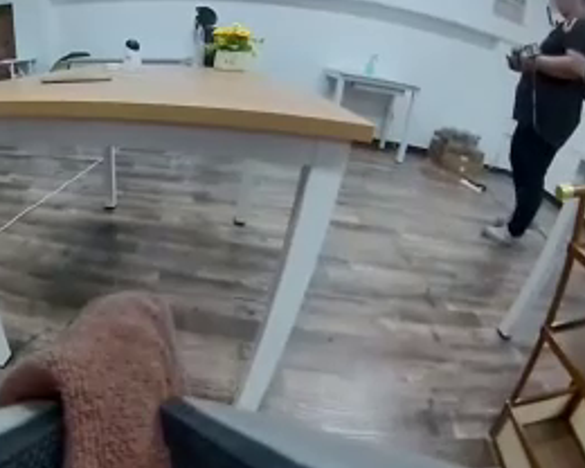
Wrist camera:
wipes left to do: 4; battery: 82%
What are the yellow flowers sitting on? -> The yellow flowers are in a pot on top of the wooden table.
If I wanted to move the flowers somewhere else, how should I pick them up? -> Hold the pot firmly by its sides and keep it upright, rather than pulling on the flowers.
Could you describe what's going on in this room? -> This is a bright room with white walls and a wood-look floor, with a wooden-topped table on white legs in the middle. A person in dark clothes stands at the right holding a device, and a brown fuzzy cloth is in the gripper up close. There is also a small white table by the far wall and a cardboard box on the floor.
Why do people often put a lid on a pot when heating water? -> A lid traps heat and steam, so the water boils faster and uses less energy.
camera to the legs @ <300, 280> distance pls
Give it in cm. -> 62 centimetres
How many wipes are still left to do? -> There are 4 wipes left to do.
